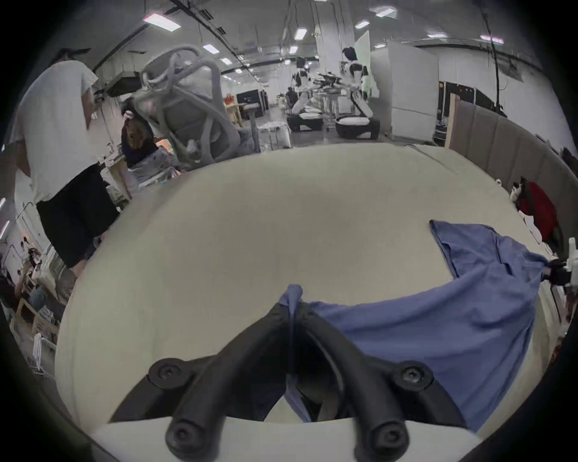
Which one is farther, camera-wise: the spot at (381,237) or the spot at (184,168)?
spot at (184,168)
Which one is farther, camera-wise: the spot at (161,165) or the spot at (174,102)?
spot at (161,165)
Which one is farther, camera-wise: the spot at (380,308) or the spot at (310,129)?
spot at (310,129)
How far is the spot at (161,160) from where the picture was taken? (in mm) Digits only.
1004
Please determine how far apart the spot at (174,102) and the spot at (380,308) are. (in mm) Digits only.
1076
